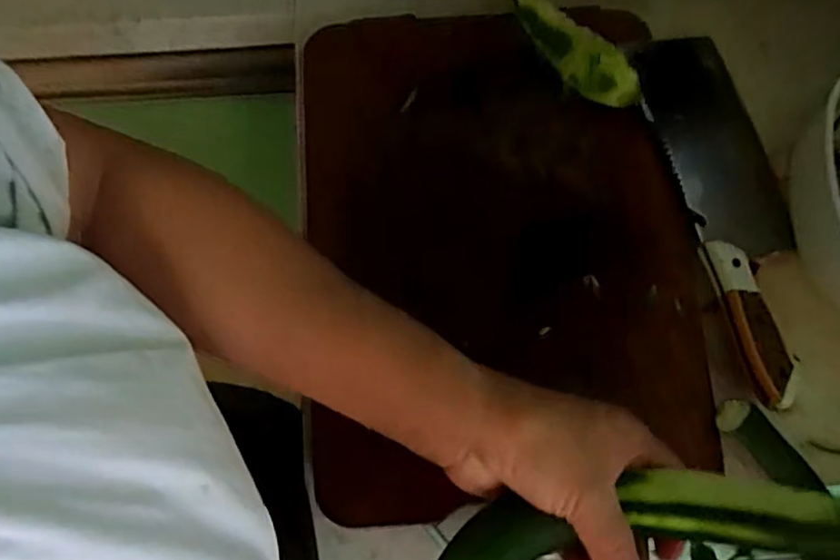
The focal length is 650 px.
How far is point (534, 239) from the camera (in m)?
0.47
